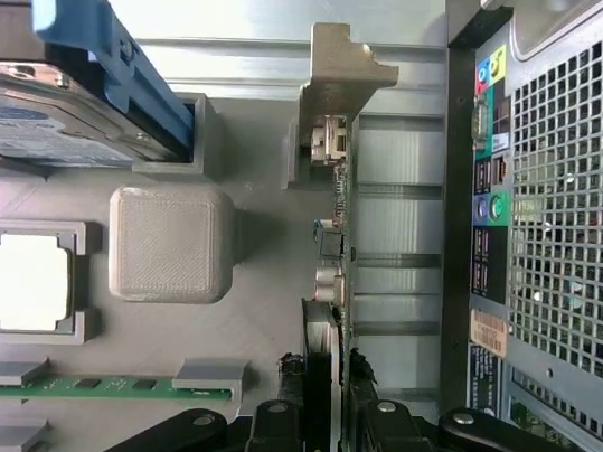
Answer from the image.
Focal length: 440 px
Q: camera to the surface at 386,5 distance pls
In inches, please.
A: About 10.0 inches.
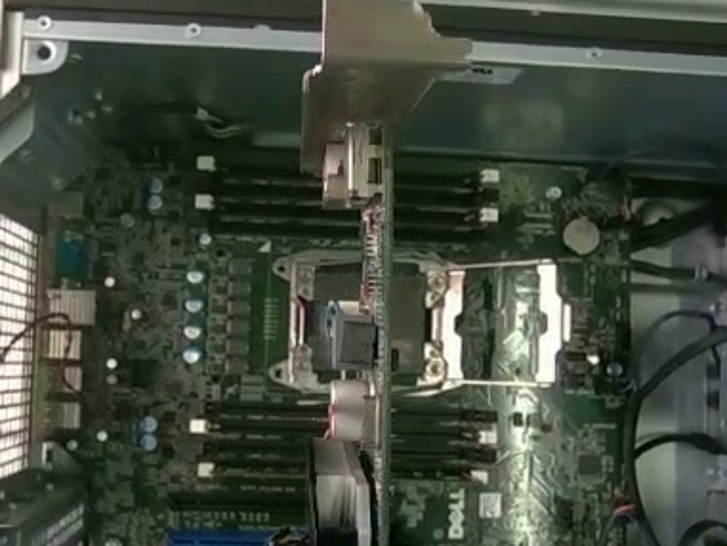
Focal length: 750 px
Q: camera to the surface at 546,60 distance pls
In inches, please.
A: About 10.6 inches.
